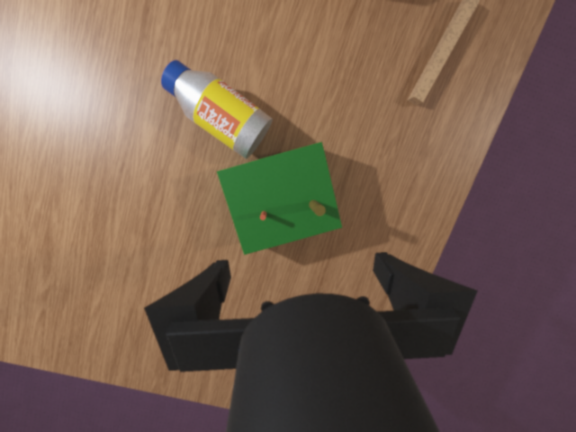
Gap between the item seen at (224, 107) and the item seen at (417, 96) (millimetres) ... 153
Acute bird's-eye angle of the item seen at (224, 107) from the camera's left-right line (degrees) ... 35
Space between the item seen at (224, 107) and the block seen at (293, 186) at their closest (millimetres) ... 6
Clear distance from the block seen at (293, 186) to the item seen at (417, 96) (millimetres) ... 115
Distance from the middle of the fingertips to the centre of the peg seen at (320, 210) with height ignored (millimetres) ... 31
